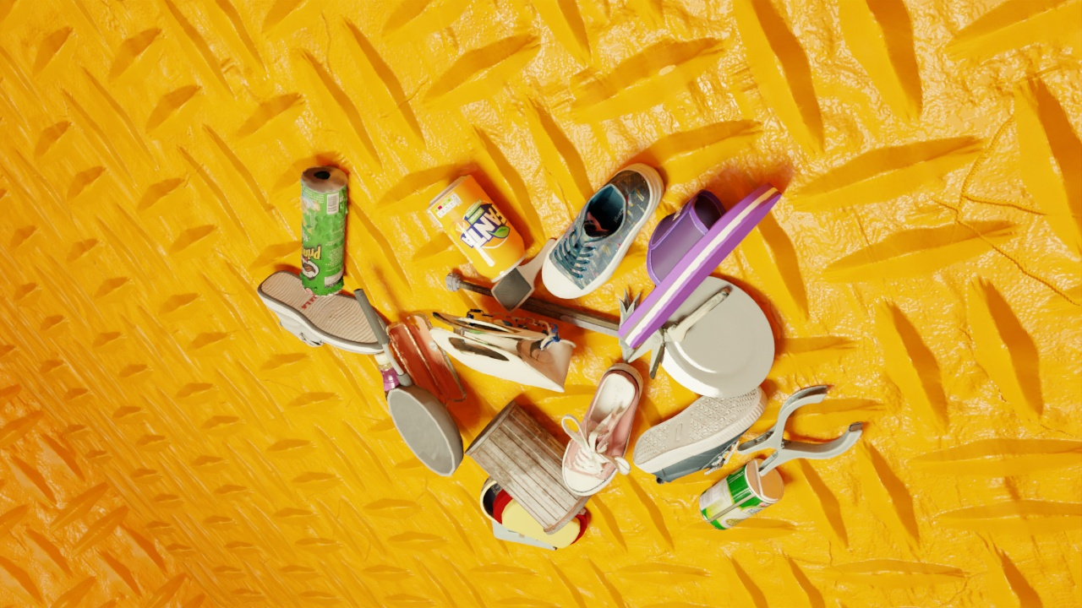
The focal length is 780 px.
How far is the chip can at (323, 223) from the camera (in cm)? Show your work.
Opposite edges: (324, 166), (323, 296)
Physical span across the line of sight ≈ 21.1 cm
Span in pixels = √((324 − 323)² + (296 − 166)²) = 130 px
Depth = focal length × physical span ÷ span in pixels = 780 × 21.1 ÷ 130 = 126.6 cm
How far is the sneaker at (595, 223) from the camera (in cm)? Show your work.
Opposite edges: (653, 167), (555, 296)
Physical span across the line of sight ≈ 20.7 cm
Span in pixels = √((653 − 555)² + (296 − 167)²) = 162 px
Depth = focal length × physical span ÷ span in pixels = 780 × 20.7 ÷ 162 = 99.7 cm
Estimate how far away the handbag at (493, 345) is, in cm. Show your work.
Opposite edges: (429, 330), (570, 361)
Physical span across the line of sight ≈ 21.0 cm
Span in pixels = √((570 − 429)² + (361 − 330)²) = 144 px
Depth = focal length × physical span ÷ span in pixels = 780 × 21.0 ÷ 144 = 113.8 cm
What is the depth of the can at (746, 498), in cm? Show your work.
Opposite edges: (702, 517), (779, 473)
Physical span across the line of sight ≈ 13.1 cm
Span in pixels = √((779 − 702)² + (517 − 473)²) = 89 px
Depth = focal length × physical span ÷ span in pixels = 780 × 13.1 ÷ 89 = 114.8 cm
